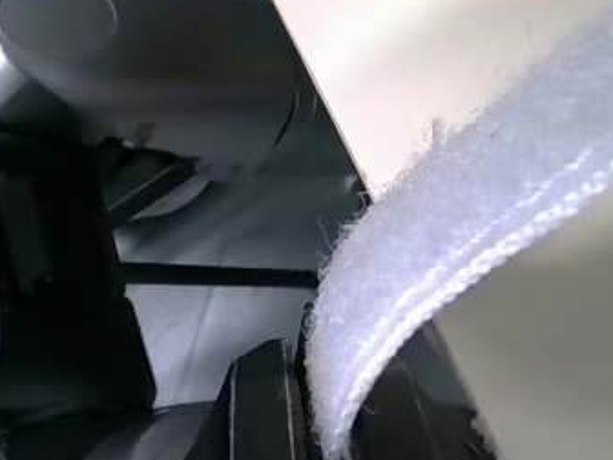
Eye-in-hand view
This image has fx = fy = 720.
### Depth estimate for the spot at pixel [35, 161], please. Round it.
Around 29 cm.

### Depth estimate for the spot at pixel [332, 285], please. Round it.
Around 8 cm.

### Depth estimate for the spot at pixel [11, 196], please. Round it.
Around 26 cm.

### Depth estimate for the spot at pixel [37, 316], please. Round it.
Around 24 cm.

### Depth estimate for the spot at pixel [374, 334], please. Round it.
Around 7 cm.

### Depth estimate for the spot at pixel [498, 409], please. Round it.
Around 10 cm.

